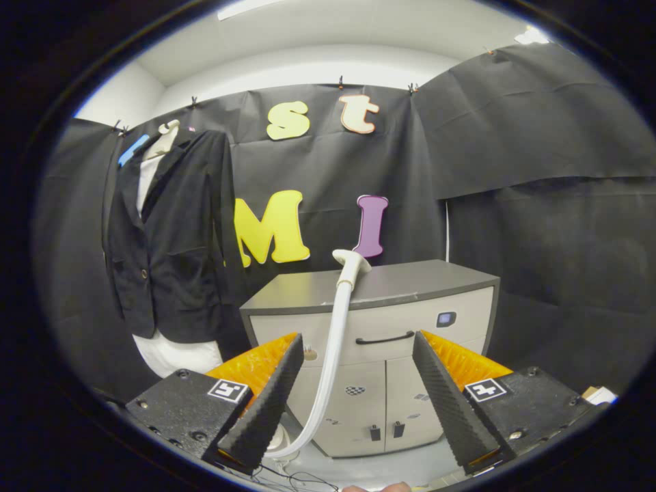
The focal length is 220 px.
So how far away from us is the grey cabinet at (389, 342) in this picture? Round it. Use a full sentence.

The distance between the lens and the grey cabinet at (389, 342) is 39 centimetres.

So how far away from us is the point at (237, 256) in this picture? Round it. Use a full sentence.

The distance between the lens and the point at (237, 256) is 50 centimetres.

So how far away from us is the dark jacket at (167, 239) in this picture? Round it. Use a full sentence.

The distance between the lens and the dark jacket at (167, 239) is 40 centimetres.

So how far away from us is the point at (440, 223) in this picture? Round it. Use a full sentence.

The distance between the lens and the point at (440, 223) is 85 centimetres.

